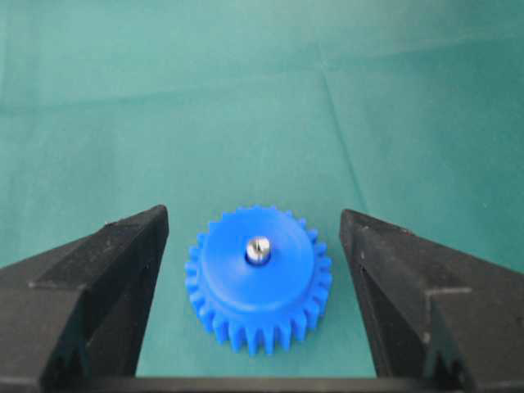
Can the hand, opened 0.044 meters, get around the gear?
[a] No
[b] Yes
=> a
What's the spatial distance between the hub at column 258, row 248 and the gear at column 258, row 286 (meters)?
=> 0.019 meters
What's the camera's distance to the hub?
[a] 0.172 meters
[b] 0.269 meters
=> b
